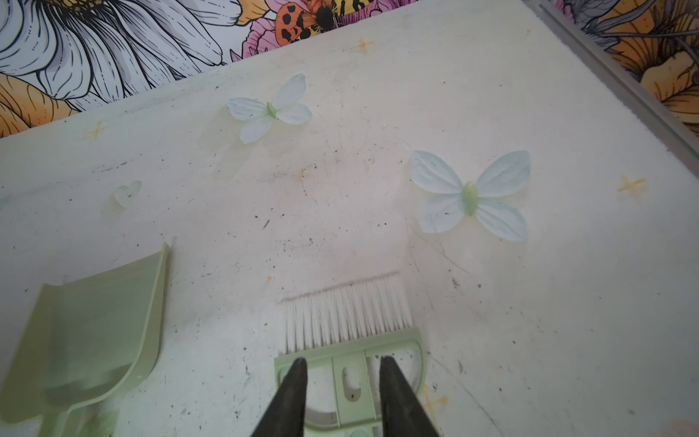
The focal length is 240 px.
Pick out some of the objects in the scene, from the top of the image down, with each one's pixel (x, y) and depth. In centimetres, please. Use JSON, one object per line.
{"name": "white butterfly", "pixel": [284, 106], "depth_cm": 29.7}
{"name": "white butterfly", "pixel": [506, 176], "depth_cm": 21.9}
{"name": "green brush", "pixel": [339, 330], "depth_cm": 19.0}
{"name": "green dustpan", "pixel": [84, 342], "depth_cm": 21.8}

